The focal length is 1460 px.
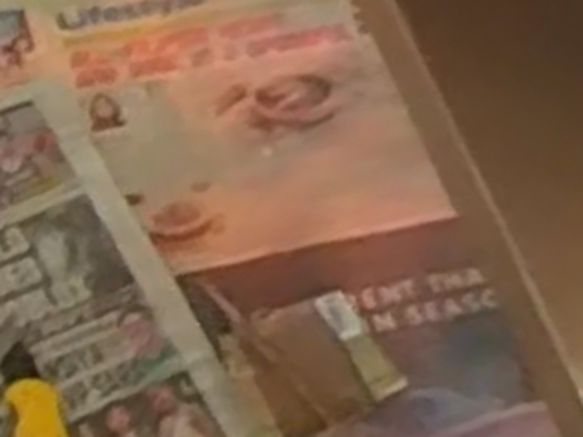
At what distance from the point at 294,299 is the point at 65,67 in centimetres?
22.9

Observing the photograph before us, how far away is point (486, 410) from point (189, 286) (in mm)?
191

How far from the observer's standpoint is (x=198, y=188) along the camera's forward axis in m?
0.949

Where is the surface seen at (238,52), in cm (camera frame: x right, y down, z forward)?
(-3.7, -11.6, 102.1)

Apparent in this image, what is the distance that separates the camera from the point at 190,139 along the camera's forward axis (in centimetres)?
97.6

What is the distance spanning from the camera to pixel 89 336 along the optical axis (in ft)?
2.887

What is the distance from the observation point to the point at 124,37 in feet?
3.330

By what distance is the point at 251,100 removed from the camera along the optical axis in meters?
1.001

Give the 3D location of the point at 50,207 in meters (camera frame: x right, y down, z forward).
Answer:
(-0.154, -0.007, 0.929)

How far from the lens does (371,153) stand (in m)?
0.971

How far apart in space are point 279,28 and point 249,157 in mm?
118

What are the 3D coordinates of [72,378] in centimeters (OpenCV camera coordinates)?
(-12.9, 9.5, 86.2)

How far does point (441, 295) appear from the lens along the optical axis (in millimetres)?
933

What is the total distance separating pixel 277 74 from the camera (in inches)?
39.93

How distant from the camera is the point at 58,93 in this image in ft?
3.205
